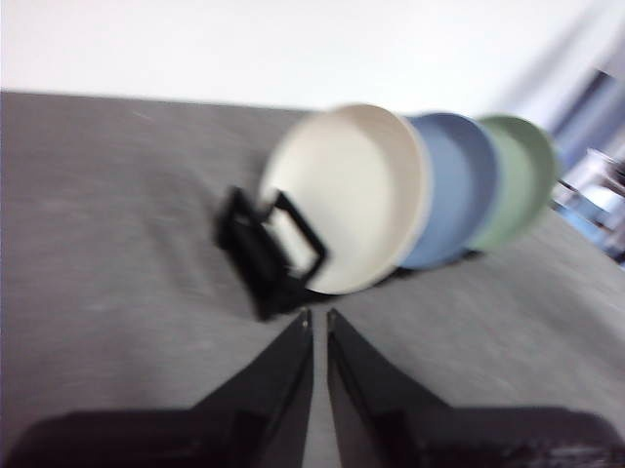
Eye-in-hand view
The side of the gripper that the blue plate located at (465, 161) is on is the right.
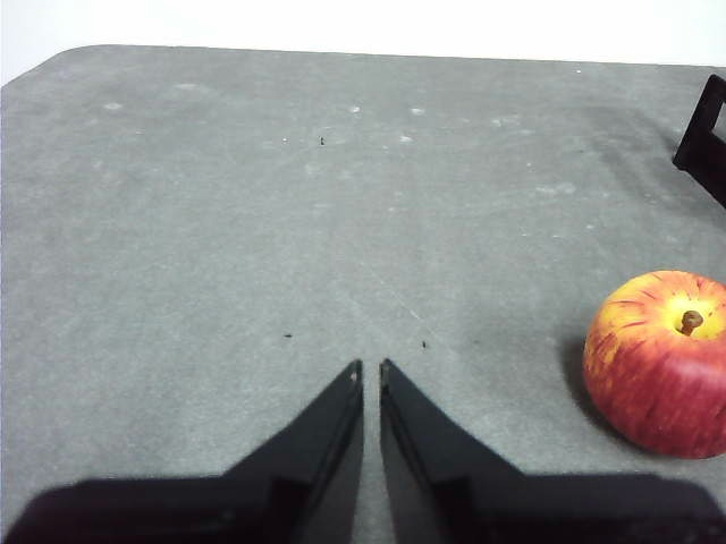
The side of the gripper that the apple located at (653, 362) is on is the right.
